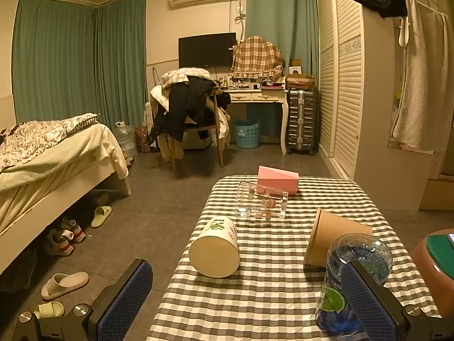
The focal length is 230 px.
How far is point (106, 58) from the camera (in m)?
2.596
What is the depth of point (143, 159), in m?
2.499
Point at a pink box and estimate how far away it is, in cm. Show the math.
Pixel: (278, 179)
Edges: (257, 176), (298, 184)
Span in pixels = √((298 − 257)² + (184 − 176)²) = 42 px
True span ≈ 9.8 cm
Distance from the camera = focal length × true span / span in pixels = 230 × 9.8 / 42 = 53.7 cm
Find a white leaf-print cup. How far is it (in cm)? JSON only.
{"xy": [215, 247], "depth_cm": 30.2}
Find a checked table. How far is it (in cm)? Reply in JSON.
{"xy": [256, 332], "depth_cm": 23.7}
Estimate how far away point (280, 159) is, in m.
2.345
